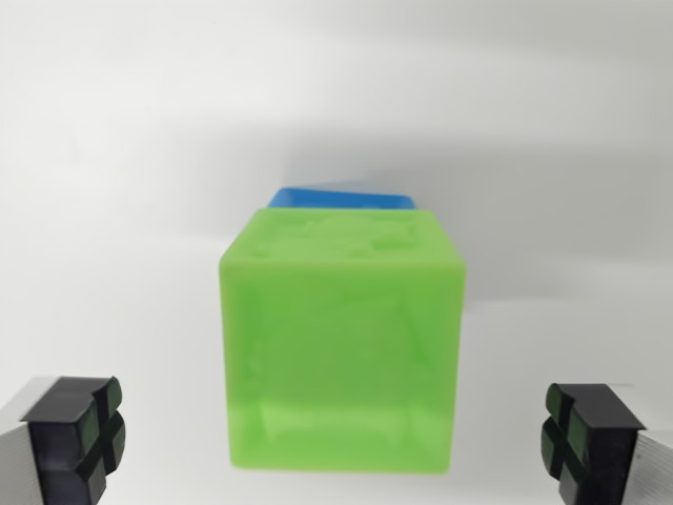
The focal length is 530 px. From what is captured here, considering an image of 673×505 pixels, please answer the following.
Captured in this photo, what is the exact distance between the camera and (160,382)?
0.24 m

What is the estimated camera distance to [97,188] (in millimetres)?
214

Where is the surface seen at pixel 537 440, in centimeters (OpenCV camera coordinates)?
(8.9, 8.6, 24.7)

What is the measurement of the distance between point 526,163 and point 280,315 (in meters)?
0.14

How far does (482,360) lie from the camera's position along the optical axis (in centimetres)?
23.5

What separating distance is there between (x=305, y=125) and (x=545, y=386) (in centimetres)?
15.4

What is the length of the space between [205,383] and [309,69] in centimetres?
14.2

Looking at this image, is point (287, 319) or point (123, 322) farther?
point (123, 322)

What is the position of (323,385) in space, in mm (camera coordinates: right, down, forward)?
(-5, 30, 124)

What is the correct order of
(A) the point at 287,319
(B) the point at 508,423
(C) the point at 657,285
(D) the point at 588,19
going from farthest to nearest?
1. (B) the point at 508,423
2. (C) the point at 657,285
3. (D) the point at 588,19
4. (A) the point at 287,319

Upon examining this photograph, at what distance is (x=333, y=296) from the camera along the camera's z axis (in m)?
0.12

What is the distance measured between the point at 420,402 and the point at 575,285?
0.13 m

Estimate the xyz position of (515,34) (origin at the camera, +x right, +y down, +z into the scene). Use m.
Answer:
(0.063, -0.080, 0.196)

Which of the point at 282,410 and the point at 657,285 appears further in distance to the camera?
the point at 657,285

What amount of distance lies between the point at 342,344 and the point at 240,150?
11.5 cm

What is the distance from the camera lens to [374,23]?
0.20 meters

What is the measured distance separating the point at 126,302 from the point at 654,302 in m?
0.22

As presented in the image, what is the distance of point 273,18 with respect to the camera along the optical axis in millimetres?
195

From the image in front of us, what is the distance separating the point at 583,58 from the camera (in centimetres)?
19.8

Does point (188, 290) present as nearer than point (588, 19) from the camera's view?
No

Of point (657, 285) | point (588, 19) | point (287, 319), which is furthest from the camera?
point (657, 285)

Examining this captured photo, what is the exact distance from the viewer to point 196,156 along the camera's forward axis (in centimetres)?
21.0

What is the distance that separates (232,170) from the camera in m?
0.21
